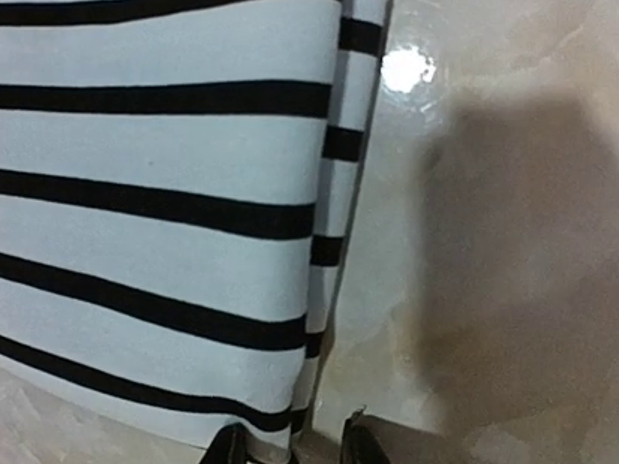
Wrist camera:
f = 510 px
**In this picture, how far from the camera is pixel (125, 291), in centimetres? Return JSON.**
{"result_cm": 8.8}

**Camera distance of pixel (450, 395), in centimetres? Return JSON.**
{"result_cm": 9.3}

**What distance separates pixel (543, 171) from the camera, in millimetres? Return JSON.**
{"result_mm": 82}

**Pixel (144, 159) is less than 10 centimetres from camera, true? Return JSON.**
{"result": true}

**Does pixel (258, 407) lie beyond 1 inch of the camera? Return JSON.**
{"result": true}

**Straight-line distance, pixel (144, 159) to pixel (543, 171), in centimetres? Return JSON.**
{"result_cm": 6.9}

